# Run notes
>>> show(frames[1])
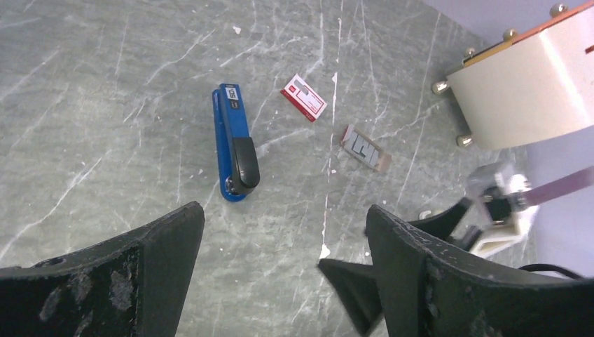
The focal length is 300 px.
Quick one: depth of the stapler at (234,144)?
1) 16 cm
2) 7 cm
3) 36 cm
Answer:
3)
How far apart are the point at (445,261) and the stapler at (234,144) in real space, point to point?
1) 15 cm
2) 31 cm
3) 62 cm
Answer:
2)
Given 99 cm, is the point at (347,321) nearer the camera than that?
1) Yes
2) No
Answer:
1)
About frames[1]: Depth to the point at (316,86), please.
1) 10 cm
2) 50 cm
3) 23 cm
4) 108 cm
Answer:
2)
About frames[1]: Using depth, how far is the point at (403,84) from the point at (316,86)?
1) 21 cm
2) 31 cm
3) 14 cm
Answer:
1)
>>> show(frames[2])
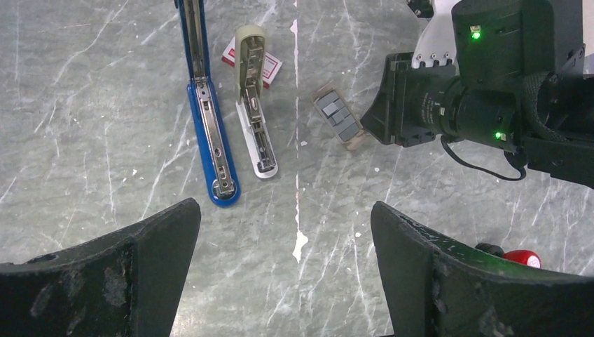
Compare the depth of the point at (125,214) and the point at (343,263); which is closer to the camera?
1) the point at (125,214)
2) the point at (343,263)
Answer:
1)
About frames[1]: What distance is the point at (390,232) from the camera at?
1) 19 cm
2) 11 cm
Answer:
2)
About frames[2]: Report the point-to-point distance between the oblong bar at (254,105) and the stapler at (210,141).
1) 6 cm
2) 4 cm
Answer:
1)
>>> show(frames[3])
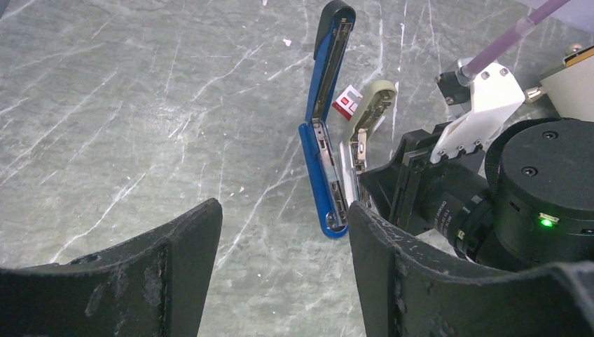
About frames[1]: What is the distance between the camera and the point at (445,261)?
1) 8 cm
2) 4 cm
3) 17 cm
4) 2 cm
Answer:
1)
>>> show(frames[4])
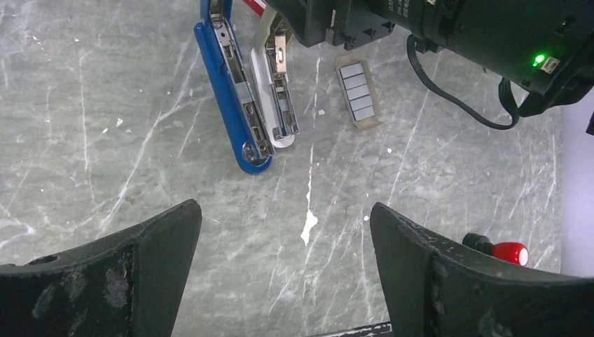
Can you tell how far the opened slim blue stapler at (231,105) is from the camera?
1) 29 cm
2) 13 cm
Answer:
1)
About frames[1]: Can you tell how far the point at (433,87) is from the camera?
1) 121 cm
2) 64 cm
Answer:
2)
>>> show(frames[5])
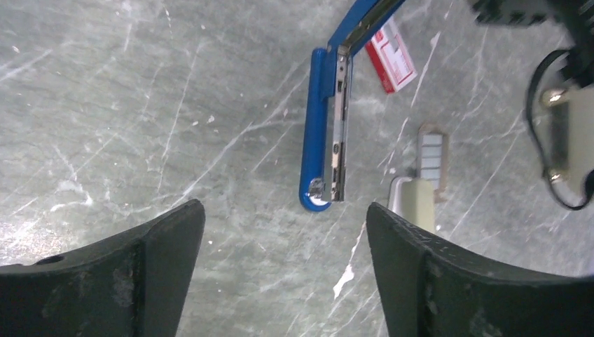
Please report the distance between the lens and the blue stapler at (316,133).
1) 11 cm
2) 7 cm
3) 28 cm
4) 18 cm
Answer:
3)
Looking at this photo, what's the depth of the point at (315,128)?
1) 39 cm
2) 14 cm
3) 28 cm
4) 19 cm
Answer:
3)
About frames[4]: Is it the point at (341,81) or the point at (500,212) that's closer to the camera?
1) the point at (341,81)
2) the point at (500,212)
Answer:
1)
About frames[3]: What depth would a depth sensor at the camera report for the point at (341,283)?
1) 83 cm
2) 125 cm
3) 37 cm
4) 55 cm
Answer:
3)
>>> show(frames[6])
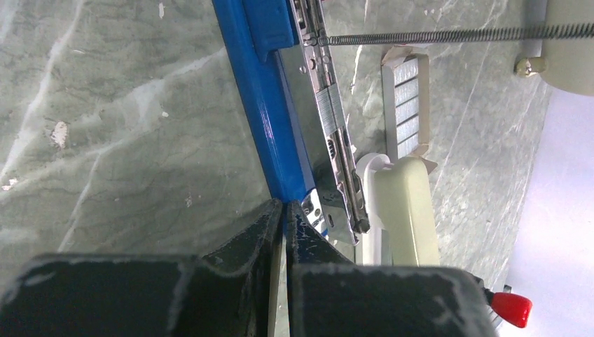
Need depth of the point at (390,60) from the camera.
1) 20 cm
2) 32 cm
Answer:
1)
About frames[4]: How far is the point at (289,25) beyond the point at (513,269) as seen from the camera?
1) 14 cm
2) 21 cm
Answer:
1)
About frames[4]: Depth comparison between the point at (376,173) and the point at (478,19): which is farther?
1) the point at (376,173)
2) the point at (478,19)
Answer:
1)
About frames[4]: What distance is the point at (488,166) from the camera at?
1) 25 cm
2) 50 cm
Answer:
2)
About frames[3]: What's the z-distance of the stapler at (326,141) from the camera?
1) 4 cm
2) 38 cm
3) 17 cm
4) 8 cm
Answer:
2)
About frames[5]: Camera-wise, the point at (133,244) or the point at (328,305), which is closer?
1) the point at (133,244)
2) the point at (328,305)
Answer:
1)
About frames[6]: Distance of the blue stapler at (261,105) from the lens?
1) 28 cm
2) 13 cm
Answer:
2)
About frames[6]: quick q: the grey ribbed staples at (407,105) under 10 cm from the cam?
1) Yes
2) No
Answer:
2)
